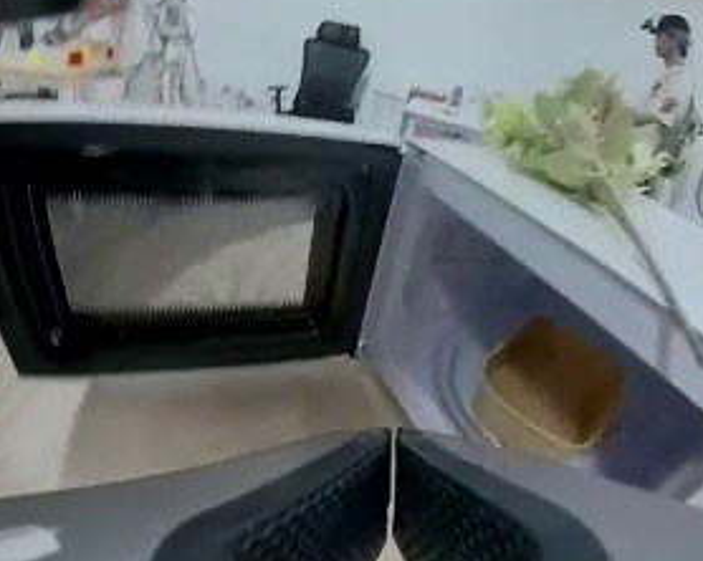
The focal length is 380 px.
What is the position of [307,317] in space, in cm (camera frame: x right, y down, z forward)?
(-5.2, 4.3, 44.6)

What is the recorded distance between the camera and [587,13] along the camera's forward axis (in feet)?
7.354

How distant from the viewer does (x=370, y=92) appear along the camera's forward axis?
284.0 cm

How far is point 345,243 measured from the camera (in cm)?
37.6

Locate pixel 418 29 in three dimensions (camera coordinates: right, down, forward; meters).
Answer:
(0.484, -1.977, 2.607)

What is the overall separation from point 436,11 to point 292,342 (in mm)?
3075

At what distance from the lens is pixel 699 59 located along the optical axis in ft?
6.978

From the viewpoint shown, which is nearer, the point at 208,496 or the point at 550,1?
the point at 208,496

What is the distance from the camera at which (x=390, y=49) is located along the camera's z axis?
272.9 centimetres

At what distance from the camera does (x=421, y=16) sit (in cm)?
255.6

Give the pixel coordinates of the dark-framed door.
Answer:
[160,246]

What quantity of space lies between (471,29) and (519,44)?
0.404m

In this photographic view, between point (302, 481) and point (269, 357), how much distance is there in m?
0.357

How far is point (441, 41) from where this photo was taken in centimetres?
262.1

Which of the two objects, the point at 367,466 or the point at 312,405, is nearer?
the point at 367,466

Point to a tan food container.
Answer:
(555,382)

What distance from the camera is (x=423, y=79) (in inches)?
109.97

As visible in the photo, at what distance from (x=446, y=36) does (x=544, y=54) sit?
810 millimetres
